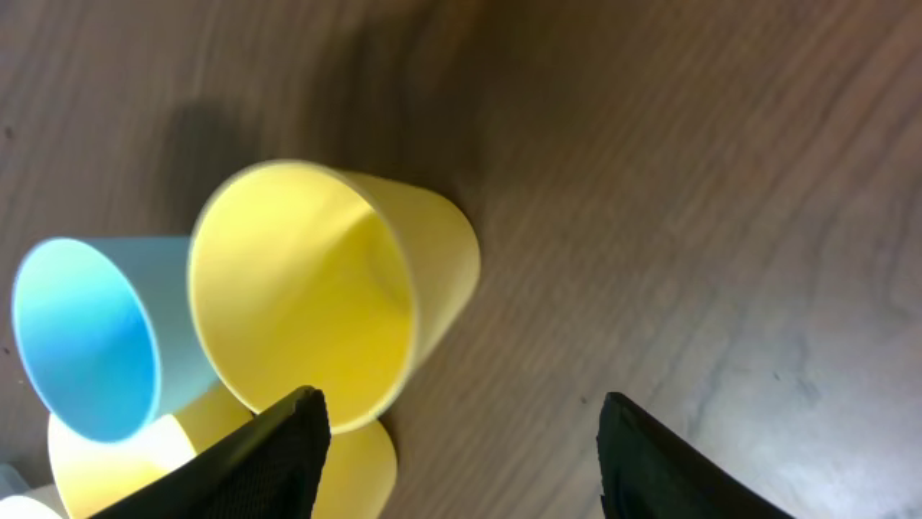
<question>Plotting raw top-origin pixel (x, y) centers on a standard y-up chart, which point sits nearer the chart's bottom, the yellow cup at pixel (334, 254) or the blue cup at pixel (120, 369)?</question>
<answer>the yellow cup</answer>
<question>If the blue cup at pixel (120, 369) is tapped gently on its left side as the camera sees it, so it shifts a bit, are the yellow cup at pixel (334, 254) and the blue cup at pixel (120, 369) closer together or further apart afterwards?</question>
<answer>closer together</answer>
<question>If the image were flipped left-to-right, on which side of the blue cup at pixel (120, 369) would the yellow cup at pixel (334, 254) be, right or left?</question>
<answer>left</answer>
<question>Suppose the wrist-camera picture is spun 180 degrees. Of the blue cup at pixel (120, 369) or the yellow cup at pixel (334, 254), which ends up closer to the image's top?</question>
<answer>the blue cup</answer>
